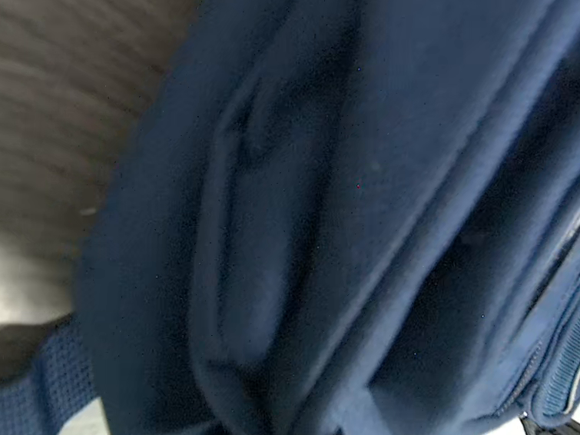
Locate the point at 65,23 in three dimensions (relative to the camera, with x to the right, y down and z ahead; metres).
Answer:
(-0.034, -0.028, 0.075)

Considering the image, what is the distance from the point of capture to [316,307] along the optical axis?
81 millimetres

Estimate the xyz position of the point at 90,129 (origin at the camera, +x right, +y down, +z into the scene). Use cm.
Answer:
(-3.4, -1.4, 8.7)

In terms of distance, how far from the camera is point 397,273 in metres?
0.08

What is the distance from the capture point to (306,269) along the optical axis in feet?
0.28

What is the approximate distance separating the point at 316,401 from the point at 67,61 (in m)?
0.06

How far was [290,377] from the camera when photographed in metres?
0.08

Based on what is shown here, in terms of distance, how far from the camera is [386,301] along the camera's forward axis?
81 mm

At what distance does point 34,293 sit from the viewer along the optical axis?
0.09m

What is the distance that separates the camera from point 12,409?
100mm

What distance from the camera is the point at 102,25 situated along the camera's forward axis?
0.260ft

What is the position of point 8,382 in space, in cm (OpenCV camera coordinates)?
(-5.2, 2.8, 9.9)

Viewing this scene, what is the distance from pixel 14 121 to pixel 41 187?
13 millimetres

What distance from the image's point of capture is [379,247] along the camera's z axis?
0.08 m
